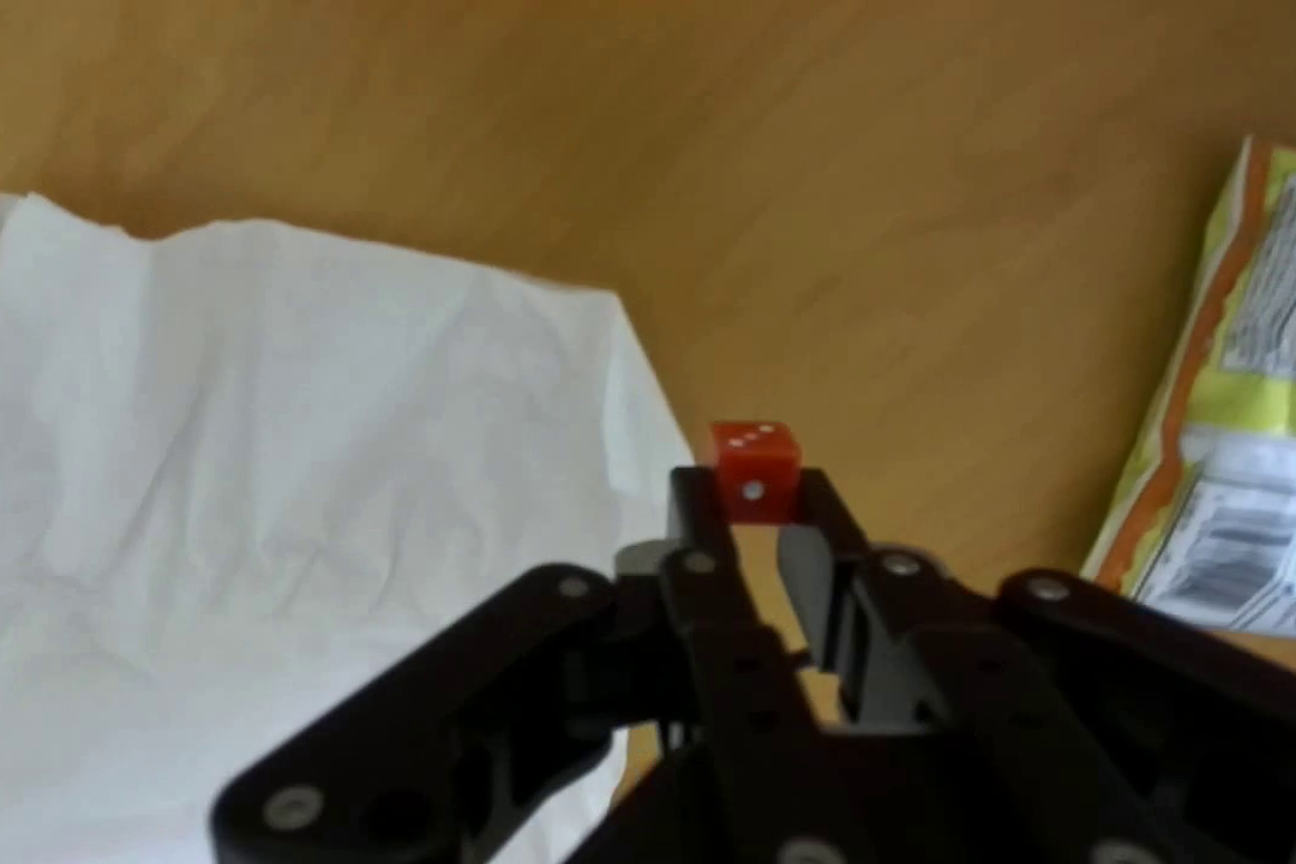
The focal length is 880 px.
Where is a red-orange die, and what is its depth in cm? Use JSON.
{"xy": [755, 473], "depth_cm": 15.9}
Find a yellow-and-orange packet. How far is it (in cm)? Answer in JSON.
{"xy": [1252, 396], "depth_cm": 21.0}
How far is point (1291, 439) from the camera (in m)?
0.213
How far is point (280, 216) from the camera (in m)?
0.195
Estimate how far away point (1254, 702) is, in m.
0.097
